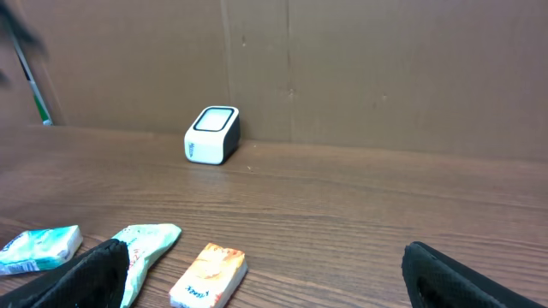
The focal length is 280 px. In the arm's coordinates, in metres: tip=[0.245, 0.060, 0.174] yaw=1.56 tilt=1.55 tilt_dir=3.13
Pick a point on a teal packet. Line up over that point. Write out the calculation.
Teal packet: pixel (40, 249)
Spot straight below the gripper: below the image
Error right in the image ≈ -0.285 m
Error up in the image ≈ 0.174 m
Image right, in the arm's axes = (cos(yaw), sin(yaw)) = (cos(1.56), sin(1.56)) = (0.011, 1.000)
Image up, in the arm's axes = (-sin(yaw), cos(yaw)) = (-1.000, 0.011)
Move = error right * image right + error up * image up = -0.285 * (0.011, 1.000) + 0.174 * (-1.000, 0.011) = (-0.177, -0.283) m
Goal = tip + move = (0.245, 0.060) + (-0.177, -0.283) = (0.068, -0.223) m
Length of the move = sqrt((-0.177)^2 + (-0.283)^2) = 0.334 m
Lined up already (within 0.02 m)? 0.334 >= 0.02, so no
